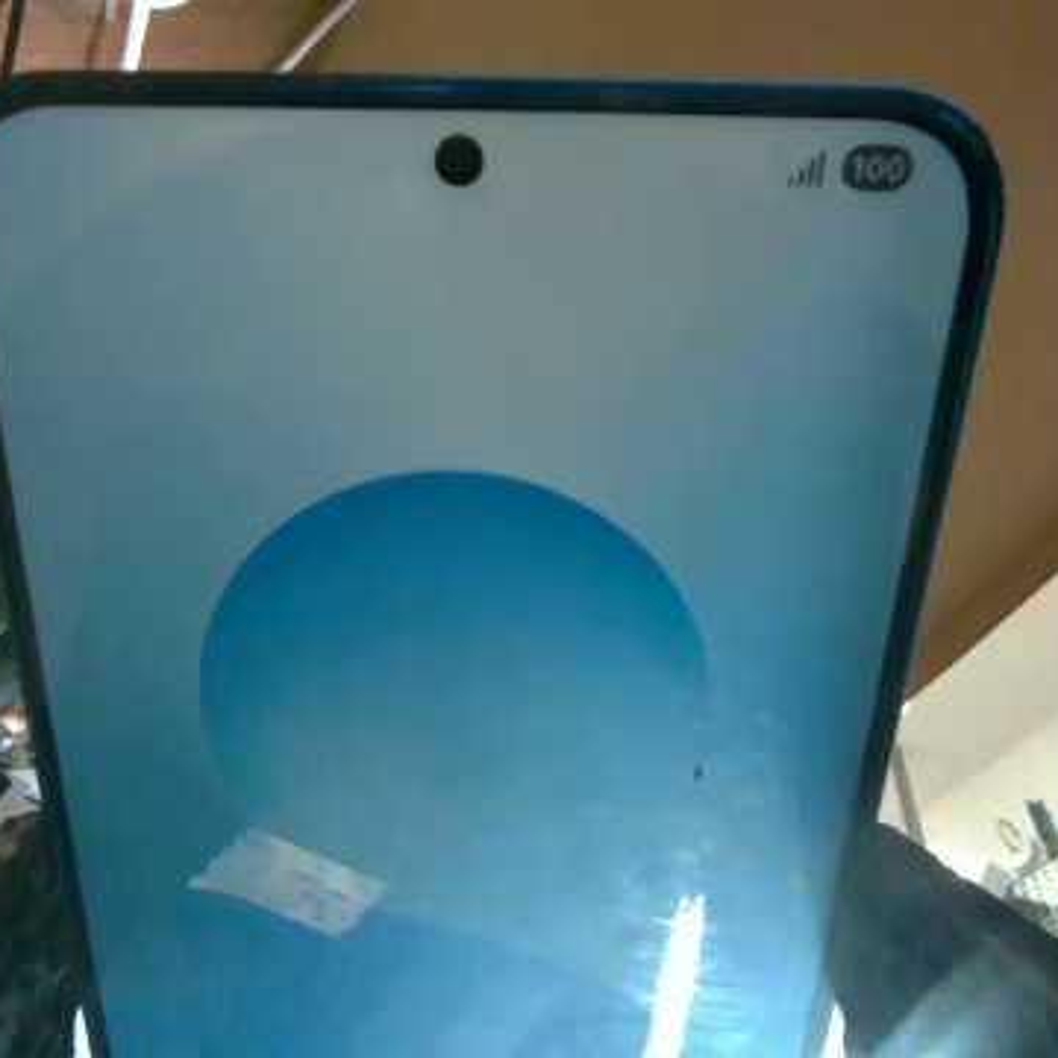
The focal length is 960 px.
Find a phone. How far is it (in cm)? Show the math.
Location: (471, 362)
Endpoints: (10, 565), (927, 565)
Apparent span = 927 - 10 = 917 px
Physical span: about 7.6 cm
Depth = focal length * physical span / apparent span = 960 * 7.6 / 917 = 8.0 cm
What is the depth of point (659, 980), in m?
0.10
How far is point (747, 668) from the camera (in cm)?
8.3
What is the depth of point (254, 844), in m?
0.09
